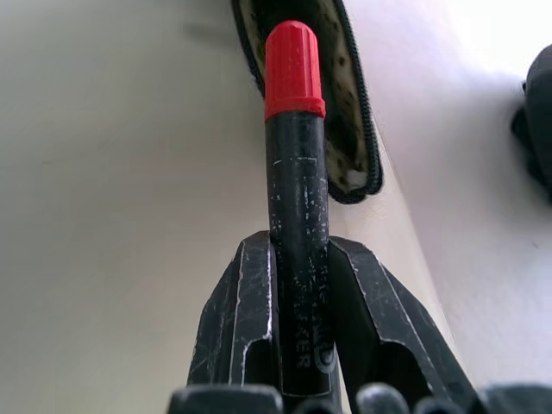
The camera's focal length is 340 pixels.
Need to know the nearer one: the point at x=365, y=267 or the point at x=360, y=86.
point at x=365, y=267
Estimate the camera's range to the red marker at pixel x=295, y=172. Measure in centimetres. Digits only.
8.9
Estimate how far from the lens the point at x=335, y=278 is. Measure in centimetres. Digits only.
8.1
